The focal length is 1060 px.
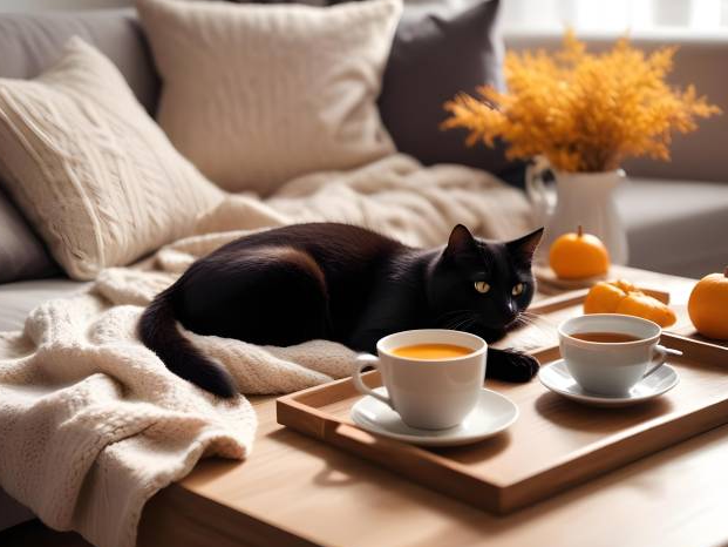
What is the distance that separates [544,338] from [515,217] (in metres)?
0.89

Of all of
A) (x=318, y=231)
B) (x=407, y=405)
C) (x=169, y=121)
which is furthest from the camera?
(x=169, y=121)

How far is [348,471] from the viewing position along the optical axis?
109 cm

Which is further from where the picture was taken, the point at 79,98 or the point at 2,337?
the point at 79,98

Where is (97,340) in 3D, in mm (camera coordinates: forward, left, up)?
(1447, 364, -92)

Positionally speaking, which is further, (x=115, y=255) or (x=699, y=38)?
(x=699, y=38)

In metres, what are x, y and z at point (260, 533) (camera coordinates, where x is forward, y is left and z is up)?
(0.99, 0.10, -0.24)

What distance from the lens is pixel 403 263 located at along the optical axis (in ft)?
4.98

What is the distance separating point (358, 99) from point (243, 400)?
4.79 feet

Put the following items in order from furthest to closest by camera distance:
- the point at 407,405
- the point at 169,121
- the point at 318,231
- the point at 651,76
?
1. the point at 169,121
2. the point at 651,76
3. the point at 318,231
4. the point at 407,405

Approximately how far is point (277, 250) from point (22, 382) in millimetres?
387

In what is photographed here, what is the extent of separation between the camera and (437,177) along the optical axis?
249 cm

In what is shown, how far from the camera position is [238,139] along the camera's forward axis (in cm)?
249

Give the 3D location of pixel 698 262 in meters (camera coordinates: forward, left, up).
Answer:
(2.57, -0.80, 0.03)

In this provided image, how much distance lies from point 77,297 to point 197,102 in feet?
2.86

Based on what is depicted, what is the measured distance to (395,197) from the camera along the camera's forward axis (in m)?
2.35

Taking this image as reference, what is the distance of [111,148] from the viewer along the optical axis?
2048 mm

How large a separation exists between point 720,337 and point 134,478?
0.83 m

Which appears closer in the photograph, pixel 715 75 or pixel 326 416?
pixel 326 416

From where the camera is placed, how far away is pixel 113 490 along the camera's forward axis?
111cm

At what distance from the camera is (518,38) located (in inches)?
118

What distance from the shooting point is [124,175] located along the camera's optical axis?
6.68 ft

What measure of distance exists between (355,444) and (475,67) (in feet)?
5.60
